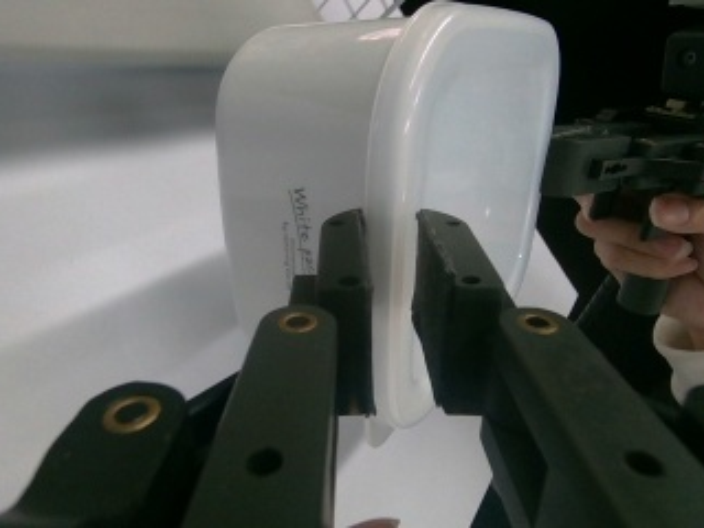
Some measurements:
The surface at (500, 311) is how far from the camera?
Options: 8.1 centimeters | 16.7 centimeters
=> 8.1 centimeters
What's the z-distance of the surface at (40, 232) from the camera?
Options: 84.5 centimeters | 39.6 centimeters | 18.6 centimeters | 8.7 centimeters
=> 18.6 centimeters
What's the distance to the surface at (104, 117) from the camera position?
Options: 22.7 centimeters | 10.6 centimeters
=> 22.7 centimeters
